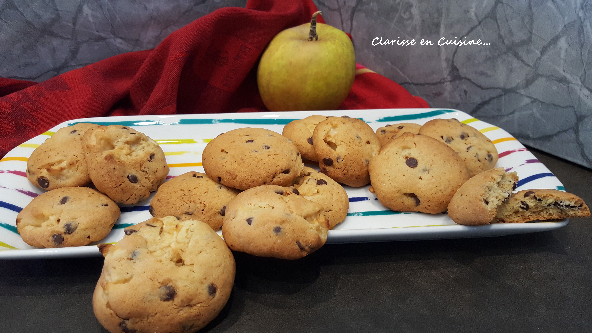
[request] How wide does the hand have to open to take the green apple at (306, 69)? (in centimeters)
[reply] 8.0cm.
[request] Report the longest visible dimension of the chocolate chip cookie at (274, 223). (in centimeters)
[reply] 5.5cm.
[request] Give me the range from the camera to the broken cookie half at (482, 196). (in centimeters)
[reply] 23.7cm.
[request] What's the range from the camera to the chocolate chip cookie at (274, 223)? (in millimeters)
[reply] 219mm.
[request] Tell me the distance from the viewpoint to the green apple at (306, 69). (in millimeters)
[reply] 363mm.
